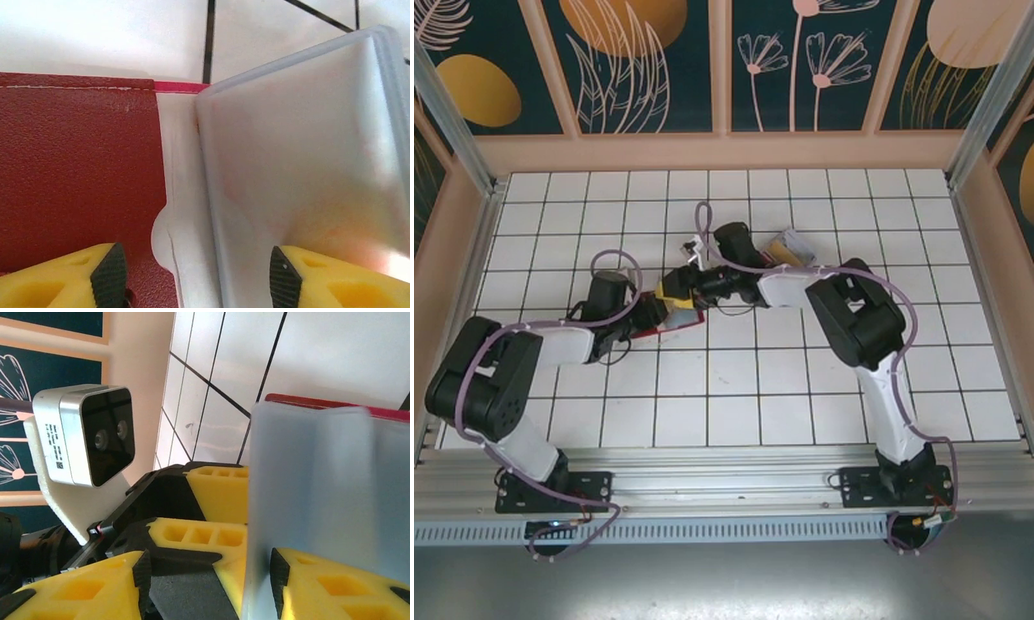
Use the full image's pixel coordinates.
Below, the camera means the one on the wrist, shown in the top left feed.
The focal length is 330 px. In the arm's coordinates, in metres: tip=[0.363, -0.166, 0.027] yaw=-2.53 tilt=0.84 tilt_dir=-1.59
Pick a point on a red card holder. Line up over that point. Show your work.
Red card holder: pixel (51, 173)
Spot straight below the gripper: (165, 252)
Gap right in the picture: about -0.037 m
Gap up in the picture: about 0.025 m
Picture right, in the arm's axes = (cos(yaw), sin(yaw)) = (cos(-2.53), sin(-2.53)) = (-0.819, -0.574)
Picture up, in the arm's axes = (-sin(yaw), cos(yaw)) = (0.574, -0.819)
Move = gap right * picture right + gap up * picture up = -0.037 * (-0.819, -0.574) + 0.025 * (0.574, -0.819) = (0.045, 0.001) m
New position = tip + move = (0.363, -0.166) + (0.045, 0.001) = (0.408, -0.165) m
Length of the move = sqrt(0.045^2 + 0.001^2) = 0.045 m
Lined up to begin with (within 0.02 m)? 0.045 >= 0.02, so no
